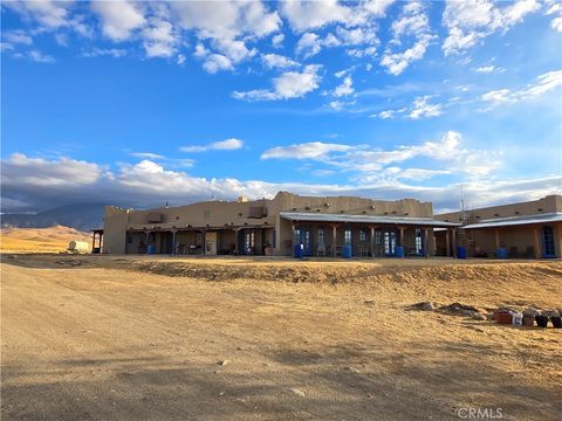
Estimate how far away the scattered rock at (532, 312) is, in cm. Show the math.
Edge pixels: (522, 311), (540, 313)
Actual size ≈ 40.0 cm
Size in pixels = √((540 − 522)² + (313 − 311)²) = 18 px
Focal length ≈ 430 px
Depth = focal length × actual size / size in pixels = 430 × 40.0 / 18 = 955.6 cm
